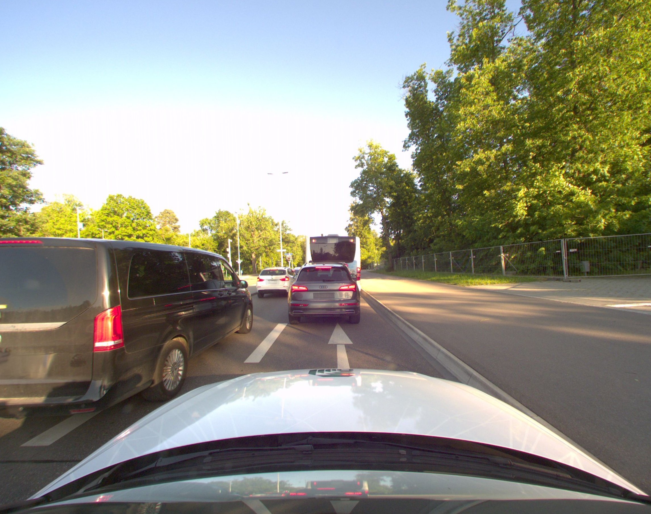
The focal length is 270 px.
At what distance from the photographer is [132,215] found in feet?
225

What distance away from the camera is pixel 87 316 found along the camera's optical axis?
2381 millimetres

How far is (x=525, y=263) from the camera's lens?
1636 centimetres

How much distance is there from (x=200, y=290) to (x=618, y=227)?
18.0 m

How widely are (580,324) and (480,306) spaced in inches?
106

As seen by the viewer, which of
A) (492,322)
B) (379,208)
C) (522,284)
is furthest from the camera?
(379,208)

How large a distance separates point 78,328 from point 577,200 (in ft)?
61.2

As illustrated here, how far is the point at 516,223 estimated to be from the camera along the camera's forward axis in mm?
16774

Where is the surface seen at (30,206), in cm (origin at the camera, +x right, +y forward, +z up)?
(-3258, 3086, 548)

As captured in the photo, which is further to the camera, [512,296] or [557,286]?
[557,286]

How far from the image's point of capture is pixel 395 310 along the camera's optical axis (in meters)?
8.05

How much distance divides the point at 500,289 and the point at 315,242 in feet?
26.8

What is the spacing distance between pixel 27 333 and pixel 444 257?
28.7 m

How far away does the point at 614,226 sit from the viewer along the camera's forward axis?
13047mm

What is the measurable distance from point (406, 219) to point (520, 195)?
2321cm

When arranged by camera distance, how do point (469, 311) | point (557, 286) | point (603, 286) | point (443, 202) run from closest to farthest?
point (469, 311) → point (603, 286) → point (557, 286) → point (443, 202)

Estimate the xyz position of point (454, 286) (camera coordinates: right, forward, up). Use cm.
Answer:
(670, 1410, -149)

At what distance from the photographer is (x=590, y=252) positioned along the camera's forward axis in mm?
13859

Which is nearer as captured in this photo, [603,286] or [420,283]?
[603,286]

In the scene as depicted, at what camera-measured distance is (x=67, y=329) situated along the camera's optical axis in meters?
2.32

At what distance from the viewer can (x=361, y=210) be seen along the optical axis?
38561 millimetres

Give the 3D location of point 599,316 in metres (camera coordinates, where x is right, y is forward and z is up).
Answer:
(5.80, 5.73, -1.24)

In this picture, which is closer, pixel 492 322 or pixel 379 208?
pixel 492 322
